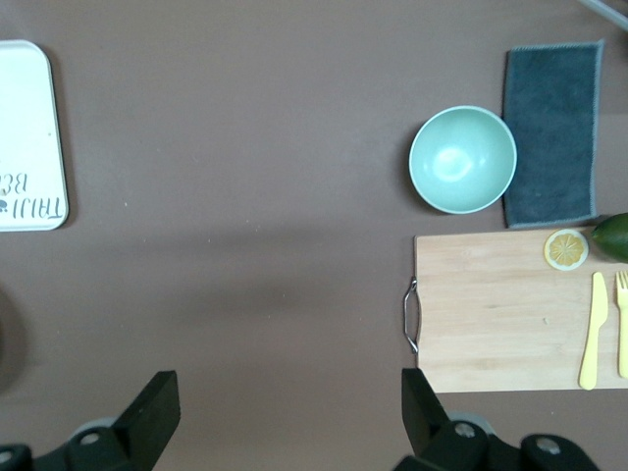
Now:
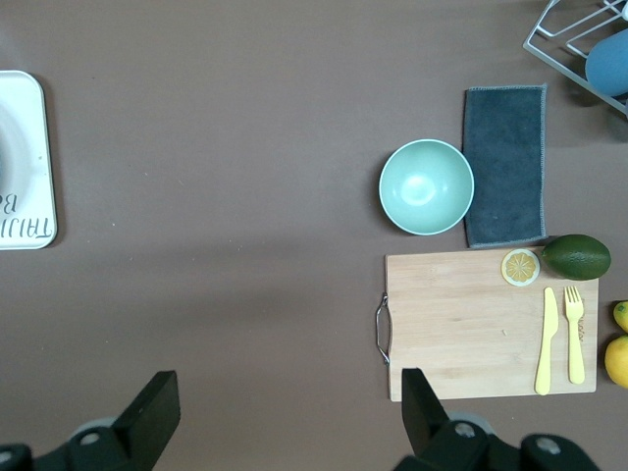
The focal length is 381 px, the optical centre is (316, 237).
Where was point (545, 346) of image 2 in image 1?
[591, 337]
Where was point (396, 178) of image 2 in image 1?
[428, 151]
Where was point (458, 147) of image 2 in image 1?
[498, 115]
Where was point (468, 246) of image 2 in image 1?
[507, 227]
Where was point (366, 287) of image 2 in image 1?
[393, 271]
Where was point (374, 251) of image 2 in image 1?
[402, 232]
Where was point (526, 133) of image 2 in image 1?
[576, 99]
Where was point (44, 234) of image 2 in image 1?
[56, 214]
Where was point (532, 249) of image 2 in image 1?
[580, 230]
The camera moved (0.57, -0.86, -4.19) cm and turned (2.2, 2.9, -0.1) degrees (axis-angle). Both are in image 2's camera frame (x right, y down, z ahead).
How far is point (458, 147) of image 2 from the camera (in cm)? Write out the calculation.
Same point in image 1: (498, 115)
Lens distortion: small
Without the rotation = (498, 115) rotated by (-2.2, -2.9, 0.1) degrees = (473, 134)
Disparity in x = 473 - 458 = 15 px
Pixels from centre = 473 - 316 = 157 px
Depth = (focal length × move right - pixels from centre × move ahead) / disparity = (381 × 0.57 - 157 × (-4.19)) / 15 = (217.17 - (-657.83)) / 15 = 875 / 15 = 58.3 cm
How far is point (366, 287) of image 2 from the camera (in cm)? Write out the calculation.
Same point in image 1: (393, 271)
Lens distortion: small
Without the rotation = (393, 271) rotated by (-2.2, -2.9, 0.1) degrees = (373, 286)
Disparity in x = 373 - 366 = 7 px, too small to triangulate
Depth by eye ≈ 59.5 cm
